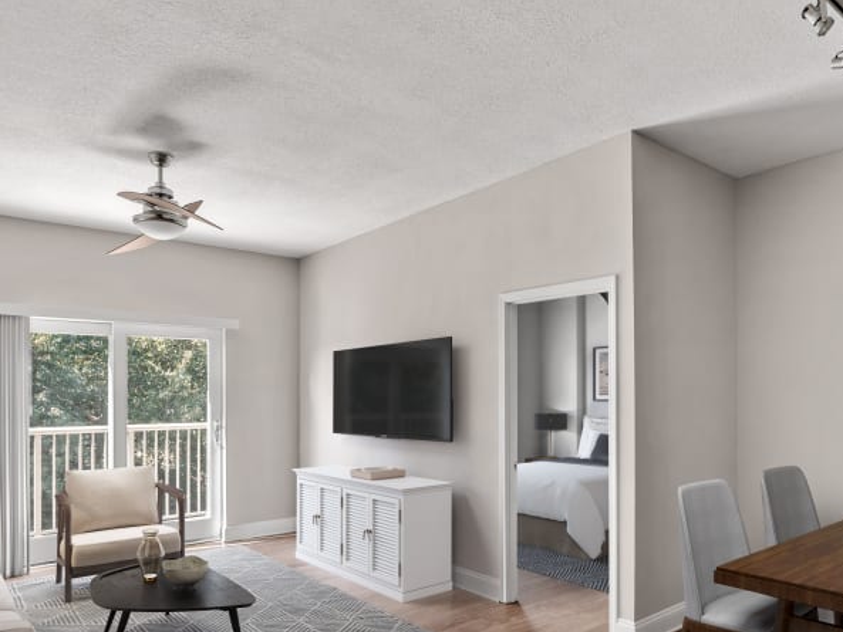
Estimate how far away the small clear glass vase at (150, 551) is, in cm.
354.5
